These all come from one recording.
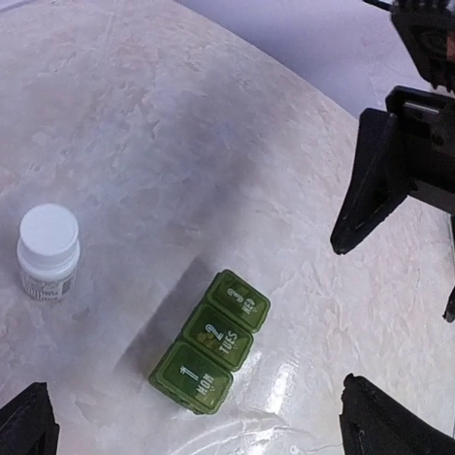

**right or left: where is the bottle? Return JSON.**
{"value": "left"}

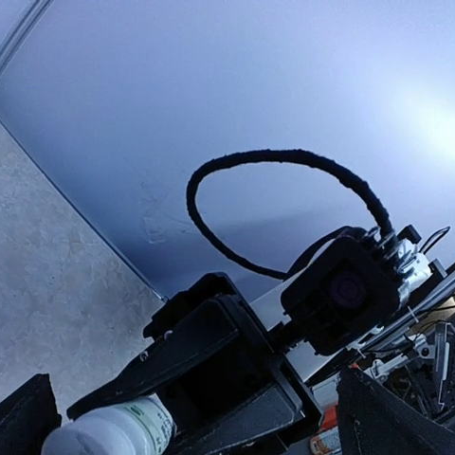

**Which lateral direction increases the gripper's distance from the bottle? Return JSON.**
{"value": "right"}

